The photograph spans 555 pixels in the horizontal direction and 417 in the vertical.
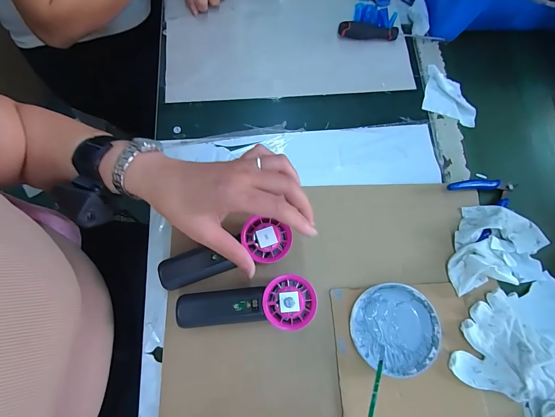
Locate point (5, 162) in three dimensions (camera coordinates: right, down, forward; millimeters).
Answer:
(-294, -49, 314)

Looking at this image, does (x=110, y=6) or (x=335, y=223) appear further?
(x=110, y=6)

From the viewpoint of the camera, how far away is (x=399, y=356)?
34.0 centimetres

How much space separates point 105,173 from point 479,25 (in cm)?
59.2

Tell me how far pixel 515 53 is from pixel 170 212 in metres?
0.617

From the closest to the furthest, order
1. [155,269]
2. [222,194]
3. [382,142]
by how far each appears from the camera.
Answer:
[222,194], [155,269], [382,142]

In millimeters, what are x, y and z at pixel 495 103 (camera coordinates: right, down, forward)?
(409, -197, 546)

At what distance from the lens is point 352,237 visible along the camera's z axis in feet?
1.272

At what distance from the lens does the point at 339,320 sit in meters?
0.354

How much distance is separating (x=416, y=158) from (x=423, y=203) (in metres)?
0.068

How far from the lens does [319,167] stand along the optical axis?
407 mm

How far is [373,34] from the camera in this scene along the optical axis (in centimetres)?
46.1

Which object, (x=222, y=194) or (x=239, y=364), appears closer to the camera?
(x=222, y=194)

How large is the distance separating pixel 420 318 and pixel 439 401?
92 millimetres

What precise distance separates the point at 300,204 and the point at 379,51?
32.5cm

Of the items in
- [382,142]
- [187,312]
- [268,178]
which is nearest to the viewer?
[268,178]

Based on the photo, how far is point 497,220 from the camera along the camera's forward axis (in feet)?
1.201

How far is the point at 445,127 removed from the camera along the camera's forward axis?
43.6 centimetres

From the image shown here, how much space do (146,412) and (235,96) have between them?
419 mm

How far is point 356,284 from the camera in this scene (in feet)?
1.204

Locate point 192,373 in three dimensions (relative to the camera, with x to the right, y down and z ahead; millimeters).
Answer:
(-98, 190, 336)

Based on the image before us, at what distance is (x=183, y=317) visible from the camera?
0.323 metres

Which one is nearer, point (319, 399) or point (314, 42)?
point (319, 399)
